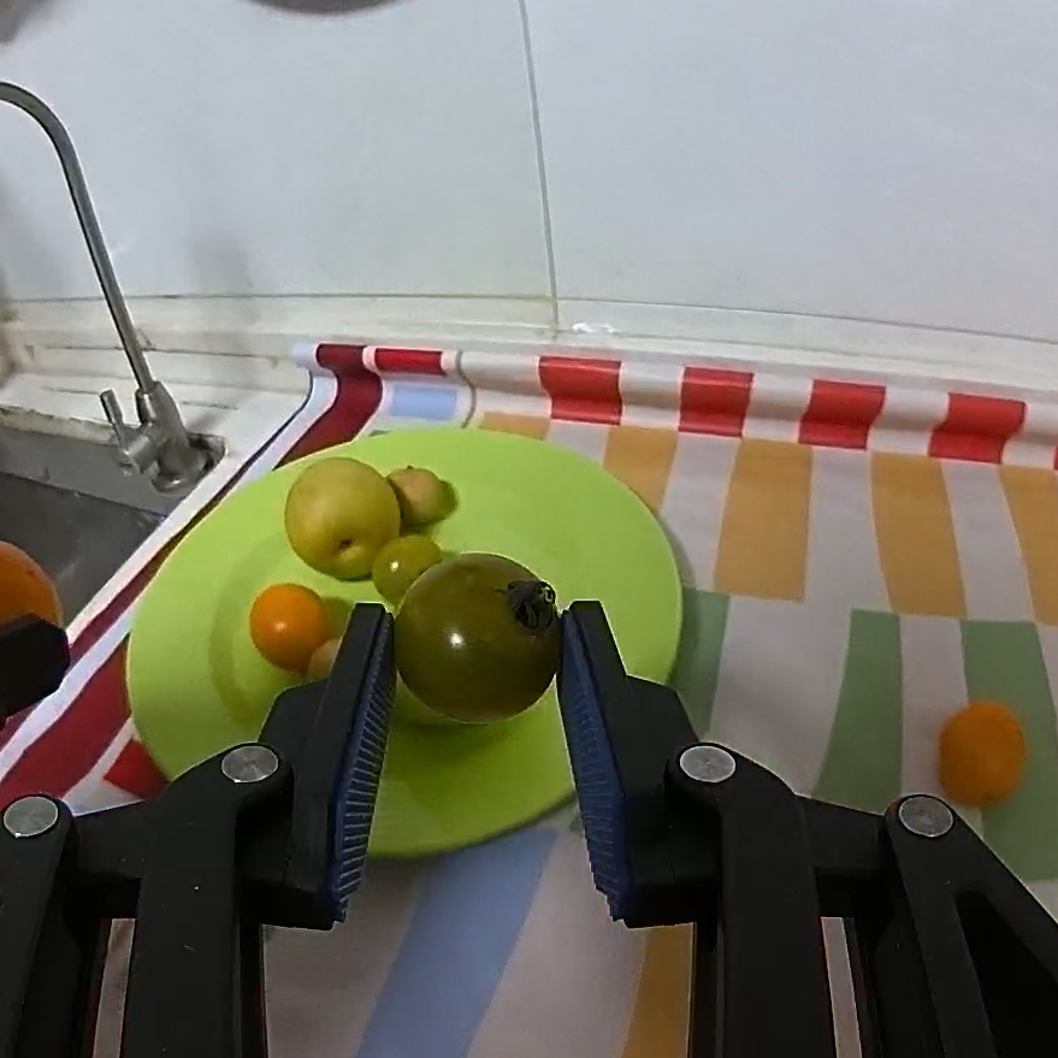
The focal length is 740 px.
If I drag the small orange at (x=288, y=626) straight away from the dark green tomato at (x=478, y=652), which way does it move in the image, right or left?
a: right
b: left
b
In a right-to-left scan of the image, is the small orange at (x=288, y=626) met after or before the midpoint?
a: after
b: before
a
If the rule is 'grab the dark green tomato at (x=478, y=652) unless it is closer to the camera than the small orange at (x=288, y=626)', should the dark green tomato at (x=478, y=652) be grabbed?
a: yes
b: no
b
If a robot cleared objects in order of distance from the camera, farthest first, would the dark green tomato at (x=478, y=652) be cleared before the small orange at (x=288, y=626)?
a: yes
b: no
b
